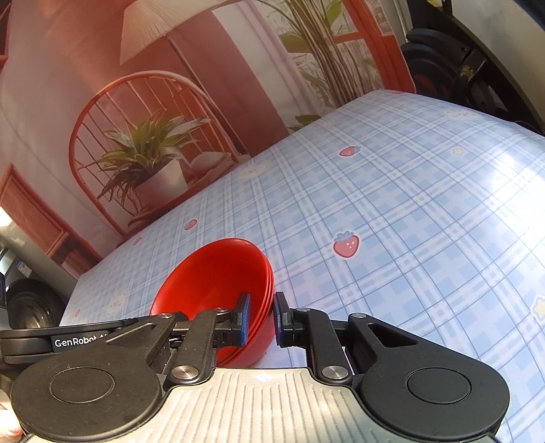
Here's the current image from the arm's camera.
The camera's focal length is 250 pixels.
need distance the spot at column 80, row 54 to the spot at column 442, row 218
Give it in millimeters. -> 718 millimeters
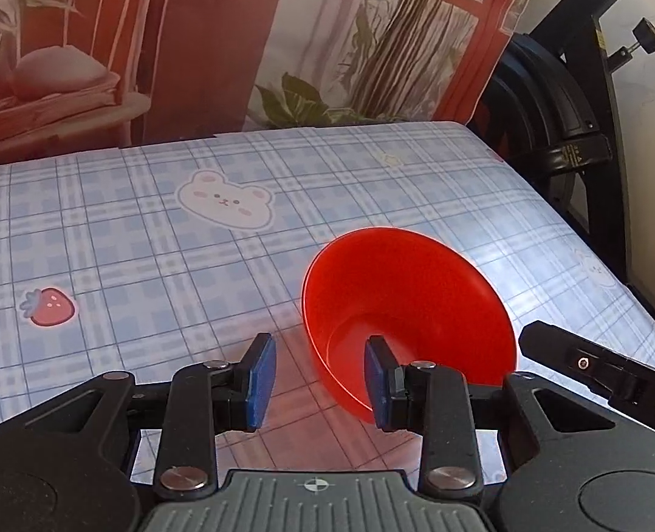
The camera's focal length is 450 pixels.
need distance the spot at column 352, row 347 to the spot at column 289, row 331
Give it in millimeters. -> 36 millimeters
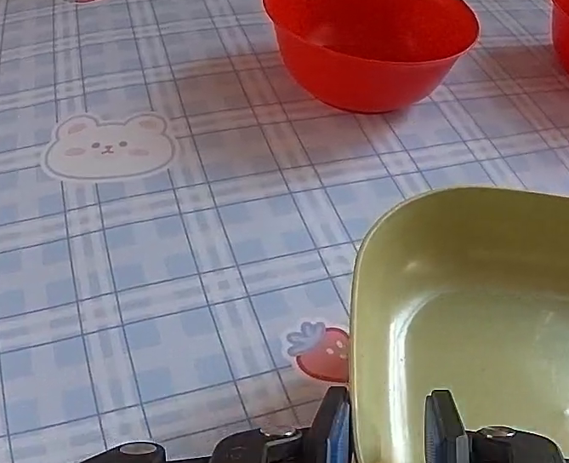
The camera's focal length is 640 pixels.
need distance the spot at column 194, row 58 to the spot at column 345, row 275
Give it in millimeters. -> 178 millimeters
